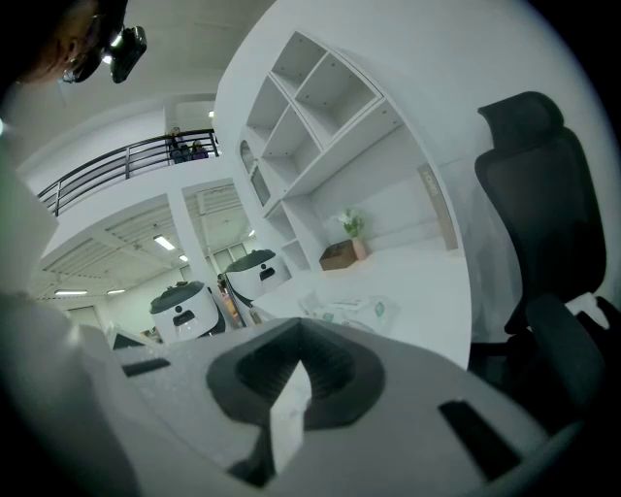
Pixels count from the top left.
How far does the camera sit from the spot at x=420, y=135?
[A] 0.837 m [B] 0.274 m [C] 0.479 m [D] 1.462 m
B
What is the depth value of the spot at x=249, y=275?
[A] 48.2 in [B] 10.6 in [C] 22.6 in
A
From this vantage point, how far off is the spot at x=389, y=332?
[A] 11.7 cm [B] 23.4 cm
B
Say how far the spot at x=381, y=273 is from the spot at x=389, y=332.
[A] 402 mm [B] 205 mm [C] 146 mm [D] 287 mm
D
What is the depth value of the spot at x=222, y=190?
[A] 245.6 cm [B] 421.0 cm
A
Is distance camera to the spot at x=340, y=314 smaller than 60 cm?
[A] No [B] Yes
B
